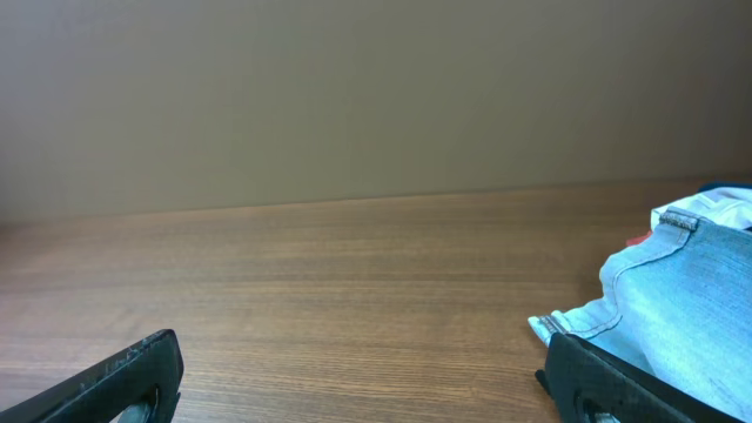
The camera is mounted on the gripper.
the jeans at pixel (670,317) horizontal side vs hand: right
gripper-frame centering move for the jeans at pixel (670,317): right 212 mm, down 111 mm
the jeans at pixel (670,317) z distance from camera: 270 mm
